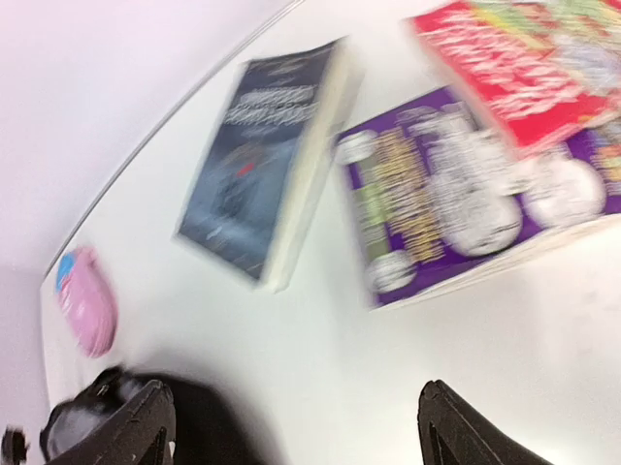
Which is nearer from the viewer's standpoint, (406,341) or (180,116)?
(406,341)

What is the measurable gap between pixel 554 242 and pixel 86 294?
1.715ft

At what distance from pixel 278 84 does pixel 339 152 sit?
108 mm

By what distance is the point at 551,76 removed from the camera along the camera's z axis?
0.143m

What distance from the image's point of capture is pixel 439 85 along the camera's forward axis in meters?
0.225

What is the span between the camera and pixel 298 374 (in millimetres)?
242

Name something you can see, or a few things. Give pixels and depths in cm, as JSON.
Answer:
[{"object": "red book", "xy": [524, 68], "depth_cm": 15.3}, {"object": "purple book", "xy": [457, 195], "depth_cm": 18.3}]

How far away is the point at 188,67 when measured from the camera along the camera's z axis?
1.375 ft

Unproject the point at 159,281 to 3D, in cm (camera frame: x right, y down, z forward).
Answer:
(-16.8, 5.6, 36.3)

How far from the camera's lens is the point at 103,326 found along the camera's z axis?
38.3cm

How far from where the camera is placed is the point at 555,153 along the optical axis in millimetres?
152

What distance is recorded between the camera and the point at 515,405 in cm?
15.6

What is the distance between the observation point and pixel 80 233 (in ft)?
1.829

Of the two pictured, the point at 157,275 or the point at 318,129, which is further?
the point at 157,275

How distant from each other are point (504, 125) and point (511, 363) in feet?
0.456

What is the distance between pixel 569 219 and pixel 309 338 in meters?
0.194

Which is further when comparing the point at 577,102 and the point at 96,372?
the point at 96,372

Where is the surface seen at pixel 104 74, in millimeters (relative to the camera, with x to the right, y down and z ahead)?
(-277, -221, 372)
